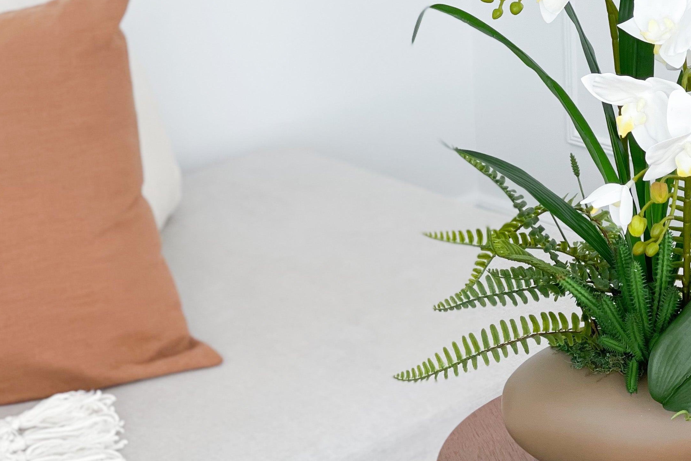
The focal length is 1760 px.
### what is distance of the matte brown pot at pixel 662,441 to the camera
About 1.53m

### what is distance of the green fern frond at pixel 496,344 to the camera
About 1.57m

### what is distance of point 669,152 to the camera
About 1.38m

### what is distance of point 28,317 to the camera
About 2.11m

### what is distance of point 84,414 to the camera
About 2.06m

